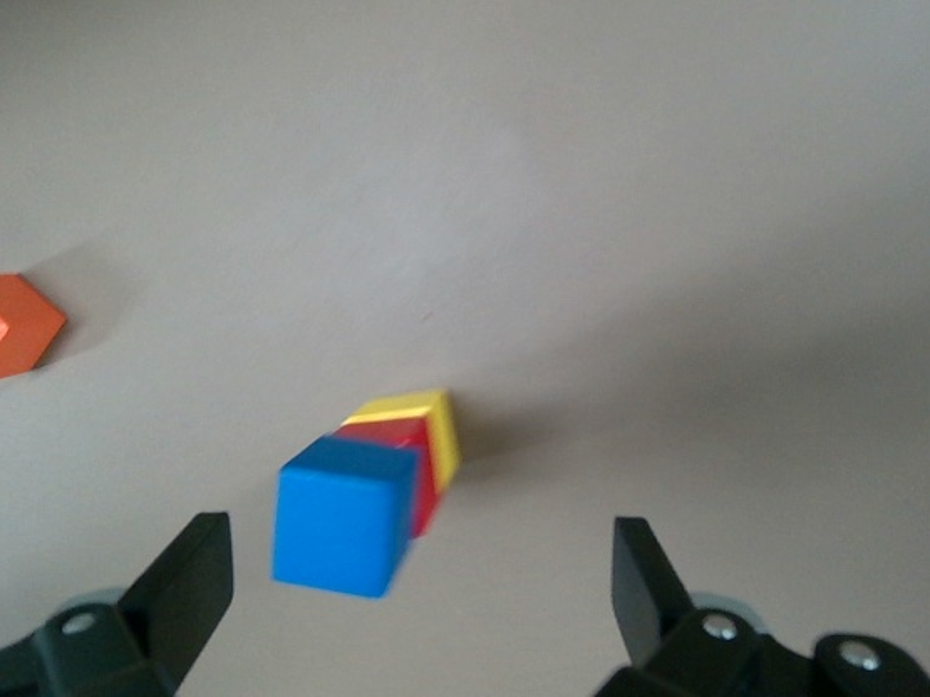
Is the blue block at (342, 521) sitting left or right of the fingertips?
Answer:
Left
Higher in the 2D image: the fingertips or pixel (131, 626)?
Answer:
The fingertips
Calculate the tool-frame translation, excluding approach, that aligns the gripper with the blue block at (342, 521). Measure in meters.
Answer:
Left: 0.039 m / down: 0.038 m
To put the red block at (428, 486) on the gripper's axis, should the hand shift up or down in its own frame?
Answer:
Down
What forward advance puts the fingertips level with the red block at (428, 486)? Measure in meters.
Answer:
0.151 m
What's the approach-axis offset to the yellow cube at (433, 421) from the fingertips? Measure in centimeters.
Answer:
18.8 cm
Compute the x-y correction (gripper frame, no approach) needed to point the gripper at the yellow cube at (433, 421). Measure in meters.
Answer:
Left: 0.008 m / down: 0.030 m
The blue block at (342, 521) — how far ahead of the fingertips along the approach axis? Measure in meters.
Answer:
0.085 m
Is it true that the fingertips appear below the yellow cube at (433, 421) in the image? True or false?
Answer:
True
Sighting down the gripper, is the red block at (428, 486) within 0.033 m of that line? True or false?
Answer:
False
